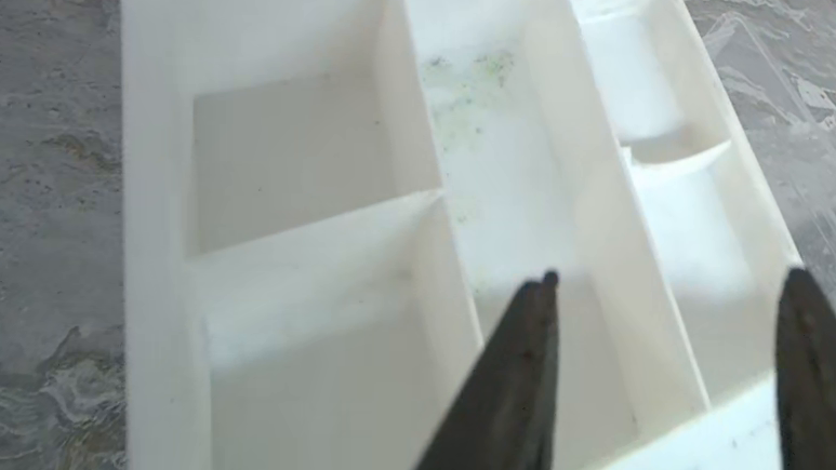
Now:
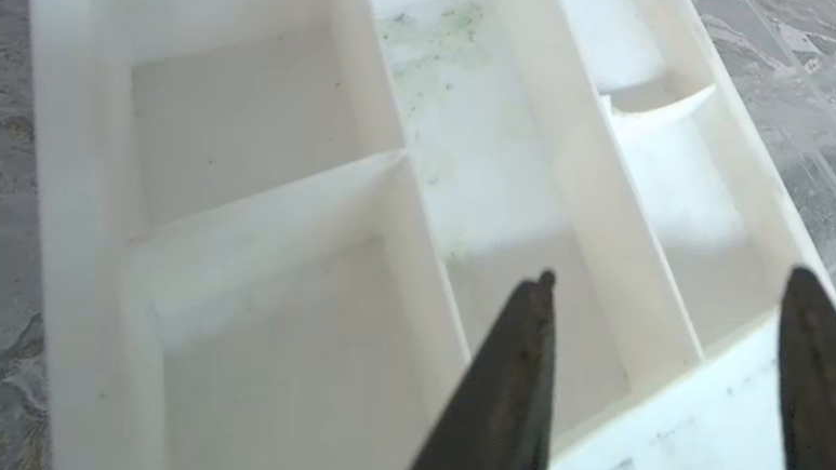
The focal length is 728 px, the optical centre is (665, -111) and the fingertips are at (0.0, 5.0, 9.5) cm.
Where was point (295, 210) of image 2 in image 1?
[337, 242]
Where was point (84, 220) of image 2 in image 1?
[161, 240]
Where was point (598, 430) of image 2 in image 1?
[605, 467]
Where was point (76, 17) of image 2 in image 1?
[157, 55]
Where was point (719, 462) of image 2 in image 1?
out of view
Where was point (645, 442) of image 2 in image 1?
out of view
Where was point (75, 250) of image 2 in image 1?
[151, 265]
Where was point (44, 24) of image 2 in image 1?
[132, 61]
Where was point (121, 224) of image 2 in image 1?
[185, 245]
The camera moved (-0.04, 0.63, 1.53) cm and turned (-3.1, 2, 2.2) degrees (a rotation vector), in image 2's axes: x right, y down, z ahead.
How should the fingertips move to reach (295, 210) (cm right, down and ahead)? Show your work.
Same point in image 1: (337, 242)
Lens distortion: small
With the camera's turn undone = (337, 242) rotated by (3.1, -2, -2.2) degrees = (328, 212)
Parallax in x = 328 - 295 = 33 px
Pixels from centre = 328 - 665 = -337 px
Depth = (focal length * move right - pixels from centre * move ahead) / parallax = (728 * (-0.04) - (-337) * 1.53) / 33 = (-29.12 - (-515.61)) / 33 = 486.49 / 33 = 14.7 cm
Right of the camera ~ -7.4 cm
Down from the camera ~ 6.1 cm
From the fingertips = (right, down, depth) - fingertips = (-7.4, 6.1, 14.7) - (0.0, 5.0, 9.5) = (-7.4, 1.1, 5.2) cm
Between the fingers? no
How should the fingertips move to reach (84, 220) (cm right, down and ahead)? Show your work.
Same point in image 1: (161, 240)
Lens distortion: small
With the camera's turn undone = (161, 240) rotated by (3.1, -2, -2.2) degrees = (149, 220)
Parallax in x = 149 - 84 = 65 px
Pixels from centre = 149 - 665 = -516 px
Depth = (focal length * move right - pixels from centre * move ahead) / parallax = (728 * (-0.04) - (-516) * 1.53) / 65 = (-29.12 - (-789.48)) / 65 = 760.36 / 65 = 11.7 cm
Right of the camera ~ -9.3 cm
Down from the camera ~ 5.0 cm
From the fingertips = (right, down, depth) - fingertips = (-9.3, 5.0, 11.7) - (0.0, 5.0, 9.5) = (-9.3, 0.0, 2.2) cm
Between the fingers? no
